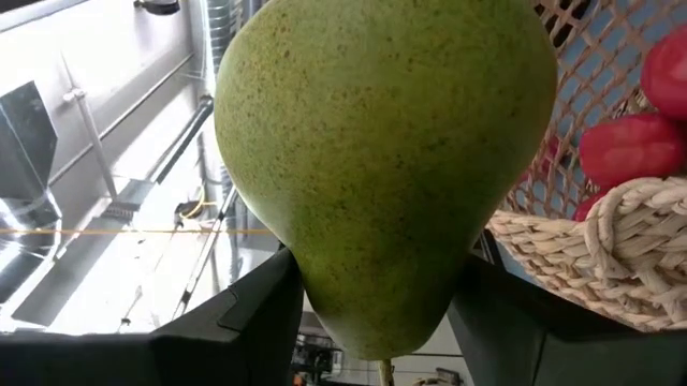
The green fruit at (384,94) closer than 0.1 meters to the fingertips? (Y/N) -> Y.
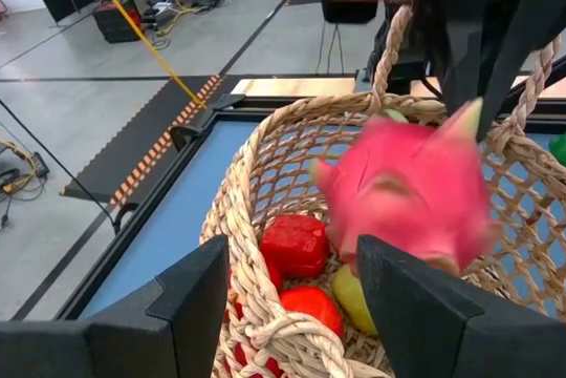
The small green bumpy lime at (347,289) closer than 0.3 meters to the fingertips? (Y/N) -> Y.
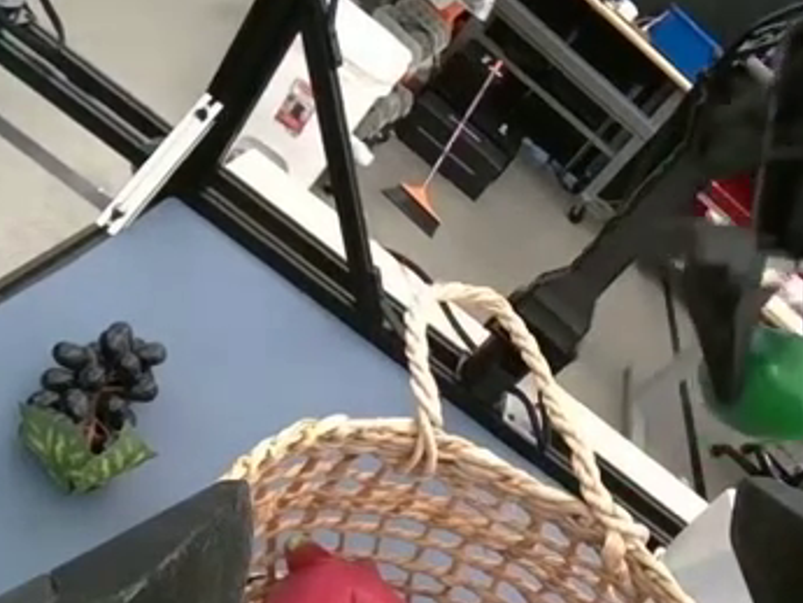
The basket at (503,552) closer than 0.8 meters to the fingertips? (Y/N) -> Y.
